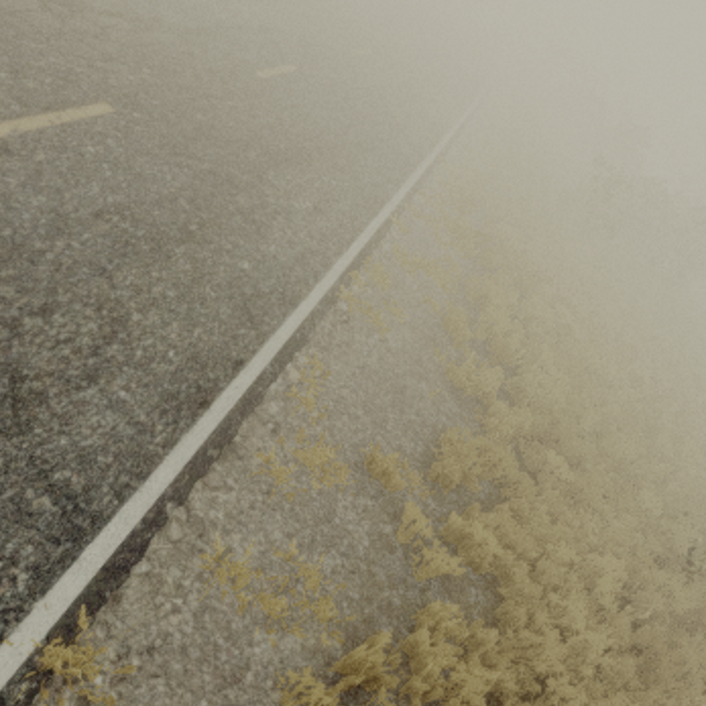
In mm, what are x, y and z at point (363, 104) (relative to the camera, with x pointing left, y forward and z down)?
(-336, 17067, -6198)

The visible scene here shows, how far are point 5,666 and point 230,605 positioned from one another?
1.73 m

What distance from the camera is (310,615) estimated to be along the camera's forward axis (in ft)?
18.5

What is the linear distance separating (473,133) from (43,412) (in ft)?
73.6

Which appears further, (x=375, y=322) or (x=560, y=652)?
(x=375, y=322)

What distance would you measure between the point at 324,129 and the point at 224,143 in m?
3.91

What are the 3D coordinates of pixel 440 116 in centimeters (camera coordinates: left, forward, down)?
(-300, 2221, -775)

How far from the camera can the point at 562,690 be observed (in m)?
6.34

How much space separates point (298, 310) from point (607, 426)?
7019mm

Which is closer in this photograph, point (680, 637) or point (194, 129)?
point (680, 637)

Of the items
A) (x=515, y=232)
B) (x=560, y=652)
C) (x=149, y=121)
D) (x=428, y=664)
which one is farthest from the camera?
(x=515, y=232)

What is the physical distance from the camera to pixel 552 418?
36.9ft

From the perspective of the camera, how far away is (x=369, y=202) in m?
12.9

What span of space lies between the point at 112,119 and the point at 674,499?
470 inches

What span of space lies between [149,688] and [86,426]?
7.04ft

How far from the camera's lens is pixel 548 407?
37.5 ft

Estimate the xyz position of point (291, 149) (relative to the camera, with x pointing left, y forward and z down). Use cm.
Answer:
(104, 1216, -360)

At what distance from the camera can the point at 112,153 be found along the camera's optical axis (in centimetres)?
848

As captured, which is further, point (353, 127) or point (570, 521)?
point (353, 127)

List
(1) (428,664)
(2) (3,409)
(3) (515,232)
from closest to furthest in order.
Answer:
1. (2) (3,409)
2. (1) (428,664)
3. (3) (515,232)

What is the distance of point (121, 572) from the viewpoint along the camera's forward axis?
4.91 meters

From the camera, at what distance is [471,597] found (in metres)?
7.11
